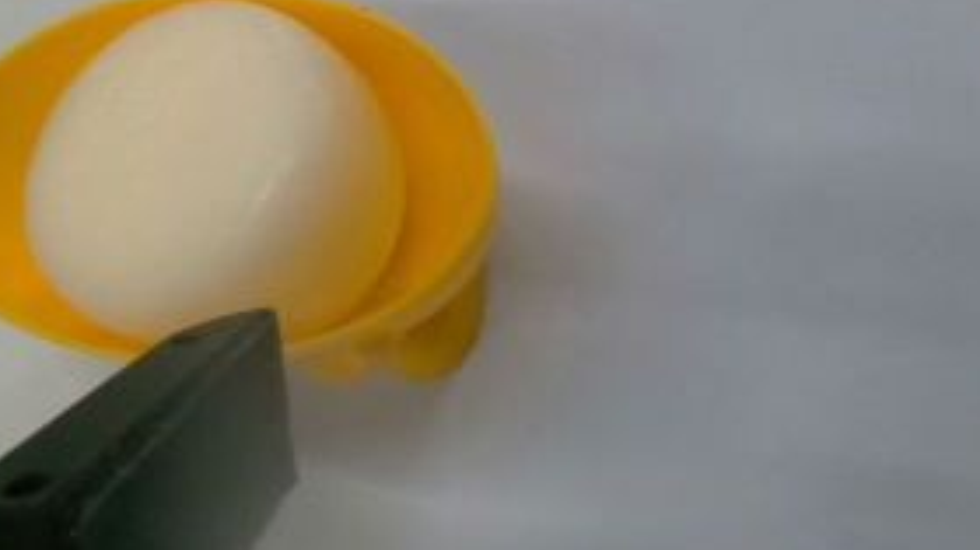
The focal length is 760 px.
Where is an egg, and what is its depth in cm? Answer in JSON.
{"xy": [215, 197], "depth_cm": 12.7}
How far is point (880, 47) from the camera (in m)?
0.175
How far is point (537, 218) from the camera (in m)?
0.182
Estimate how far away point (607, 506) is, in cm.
15.9
